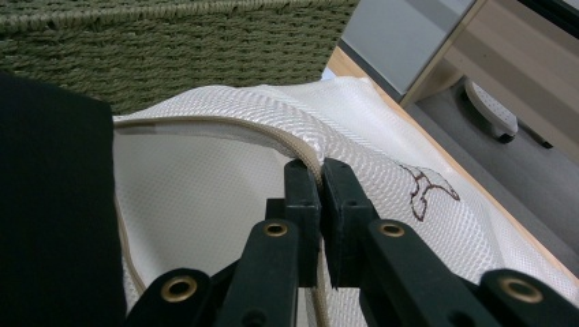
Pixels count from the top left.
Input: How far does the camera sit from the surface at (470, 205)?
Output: 34.4 cm
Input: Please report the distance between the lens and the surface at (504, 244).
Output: 32.4 cm
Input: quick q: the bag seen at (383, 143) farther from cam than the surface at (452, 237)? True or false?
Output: true
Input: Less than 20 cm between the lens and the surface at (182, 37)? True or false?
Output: false
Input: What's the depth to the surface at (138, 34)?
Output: 21.5 cm
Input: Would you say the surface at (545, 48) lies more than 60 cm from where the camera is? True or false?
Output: true
